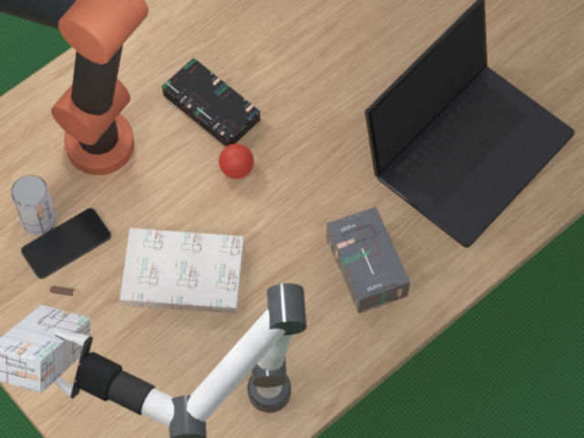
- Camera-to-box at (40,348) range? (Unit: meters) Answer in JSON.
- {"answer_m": 2.37}
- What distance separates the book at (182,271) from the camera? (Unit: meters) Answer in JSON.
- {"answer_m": 2.74}
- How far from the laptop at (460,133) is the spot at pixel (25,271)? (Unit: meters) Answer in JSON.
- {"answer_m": 0.86}
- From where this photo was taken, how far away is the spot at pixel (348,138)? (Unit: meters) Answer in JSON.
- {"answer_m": 2.89}
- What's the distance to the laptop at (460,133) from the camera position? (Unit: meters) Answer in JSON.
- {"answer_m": 2.88}
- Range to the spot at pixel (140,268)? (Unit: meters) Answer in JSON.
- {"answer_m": 2.74}
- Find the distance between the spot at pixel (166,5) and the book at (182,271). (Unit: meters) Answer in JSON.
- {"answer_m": 0.60}
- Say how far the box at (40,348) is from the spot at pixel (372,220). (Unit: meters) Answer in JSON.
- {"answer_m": 0.69}
